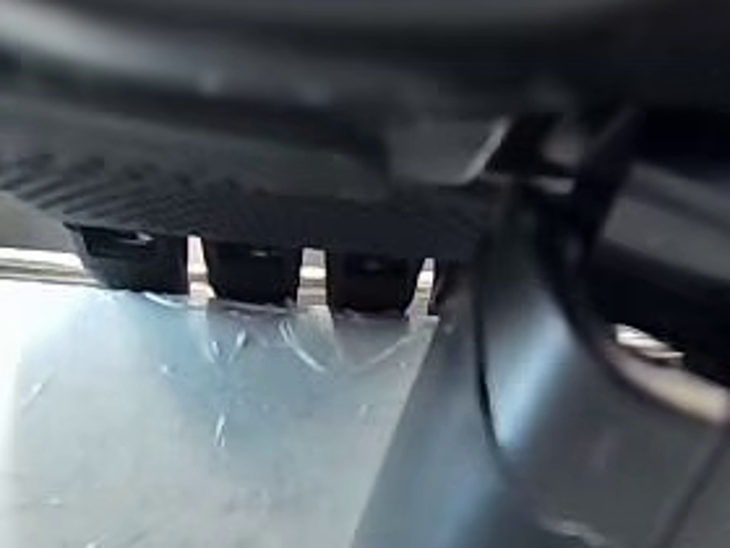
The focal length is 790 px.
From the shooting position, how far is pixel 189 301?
11.3 centimetres

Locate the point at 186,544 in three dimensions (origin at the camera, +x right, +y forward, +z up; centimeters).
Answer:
(-2.3, 9.6, -3.4)

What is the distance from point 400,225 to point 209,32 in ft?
0.12

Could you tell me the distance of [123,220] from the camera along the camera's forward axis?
0.09 meters

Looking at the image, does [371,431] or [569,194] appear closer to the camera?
[569,194]

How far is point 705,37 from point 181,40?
1.25 inches

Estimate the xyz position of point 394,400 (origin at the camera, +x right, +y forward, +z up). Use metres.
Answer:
(0.004, 0.105, -0.017)

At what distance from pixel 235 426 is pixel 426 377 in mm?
48

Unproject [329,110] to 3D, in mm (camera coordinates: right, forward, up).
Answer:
(-2, 55, 10)

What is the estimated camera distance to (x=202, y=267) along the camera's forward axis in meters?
0.12

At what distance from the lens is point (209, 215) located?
0.09 m

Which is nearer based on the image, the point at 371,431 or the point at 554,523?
the point at 554,523

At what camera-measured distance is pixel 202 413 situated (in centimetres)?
10.4

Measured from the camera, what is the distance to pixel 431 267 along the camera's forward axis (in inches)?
4.29

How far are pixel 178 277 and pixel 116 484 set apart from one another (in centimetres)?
3.1

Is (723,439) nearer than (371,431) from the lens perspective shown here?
Yes

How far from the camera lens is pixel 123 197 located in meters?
0.08

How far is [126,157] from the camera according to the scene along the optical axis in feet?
0.21

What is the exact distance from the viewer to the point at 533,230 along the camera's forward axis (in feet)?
0.19

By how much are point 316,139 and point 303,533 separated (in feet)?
0.19
